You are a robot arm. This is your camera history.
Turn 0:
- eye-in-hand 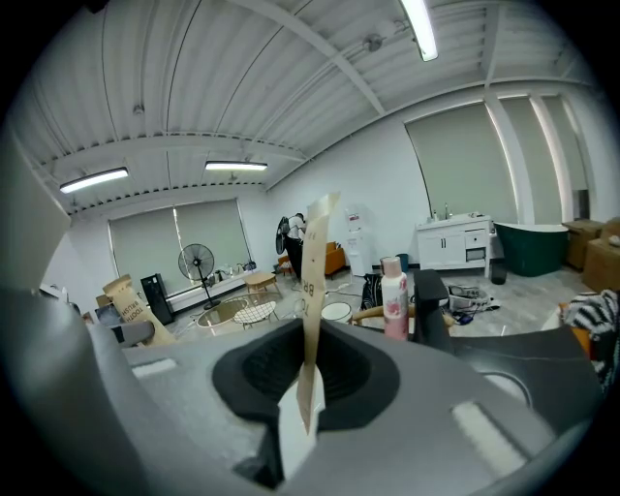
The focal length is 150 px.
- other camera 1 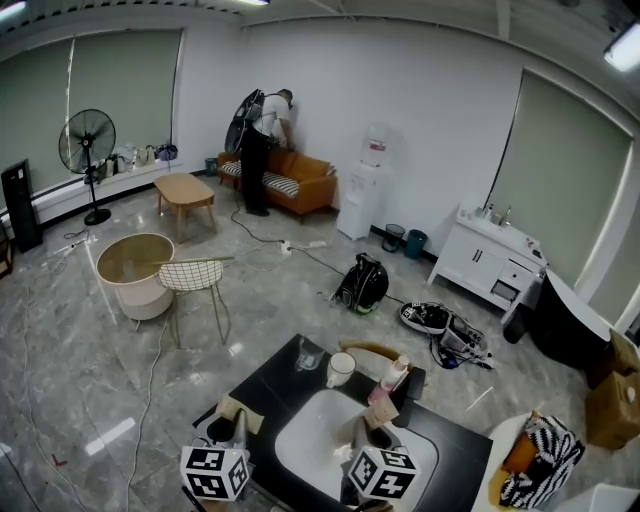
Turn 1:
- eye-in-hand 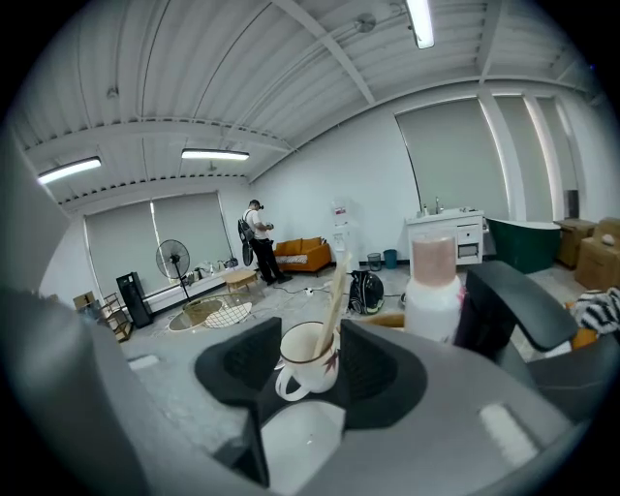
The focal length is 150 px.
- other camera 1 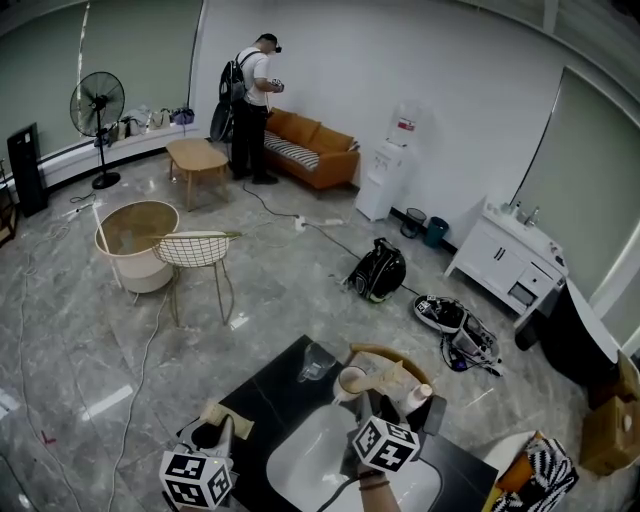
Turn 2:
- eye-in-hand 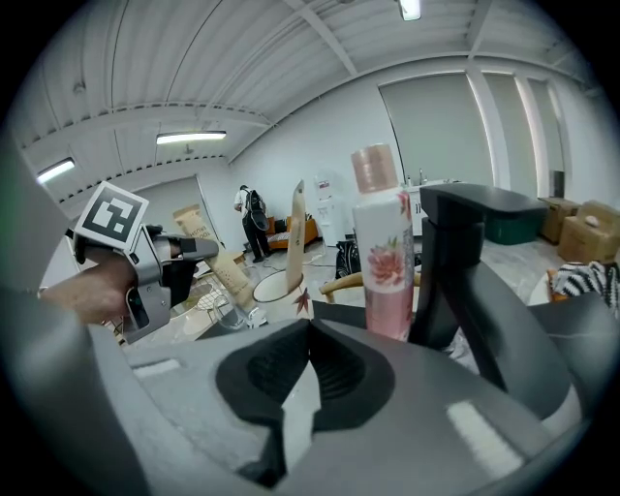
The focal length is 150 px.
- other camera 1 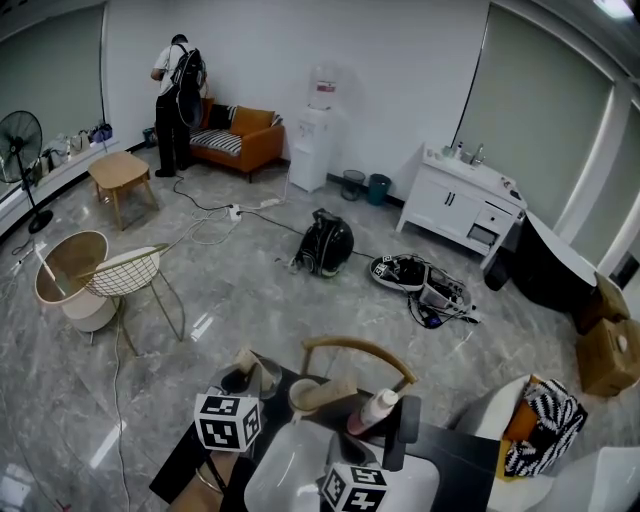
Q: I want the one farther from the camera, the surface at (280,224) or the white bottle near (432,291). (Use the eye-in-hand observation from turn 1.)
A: The surface at (280,224).
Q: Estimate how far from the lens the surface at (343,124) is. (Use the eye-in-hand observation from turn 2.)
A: Approx. 2.05 meters.
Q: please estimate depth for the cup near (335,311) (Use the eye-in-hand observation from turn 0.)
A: Approx. 0.36 meters.
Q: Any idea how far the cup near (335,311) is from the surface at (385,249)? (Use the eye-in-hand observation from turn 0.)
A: Approx. 2.69 meters.
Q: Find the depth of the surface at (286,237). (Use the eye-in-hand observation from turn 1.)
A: Approx. 3.93 meters.
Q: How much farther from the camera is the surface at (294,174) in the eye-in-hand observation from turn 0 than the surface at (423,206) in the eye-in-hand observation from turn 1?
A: 1.78 meters.
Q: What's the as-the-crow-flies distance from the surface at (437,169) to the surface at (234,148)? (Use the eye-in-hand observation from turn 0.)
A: Approx. 3.36 meters.
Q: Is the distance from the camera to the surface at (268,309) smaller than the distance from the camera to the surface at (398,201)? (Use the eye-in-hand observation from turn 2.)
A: No.
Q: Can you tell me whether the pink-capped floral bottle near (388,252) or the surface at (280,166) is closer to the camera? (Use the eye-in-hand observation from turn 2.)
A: The pink-capped floral bottle near (388,252).
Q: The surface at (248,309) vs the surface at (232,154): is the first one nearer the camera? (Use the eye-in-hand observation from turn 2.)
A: Yes.
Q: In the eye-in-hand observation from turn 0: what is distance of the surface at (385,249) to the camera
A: Approx. 2.66 meters.
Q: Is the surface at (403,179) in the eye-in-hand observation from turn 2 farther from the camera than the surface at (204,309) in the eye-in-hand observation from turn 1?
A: Yes.
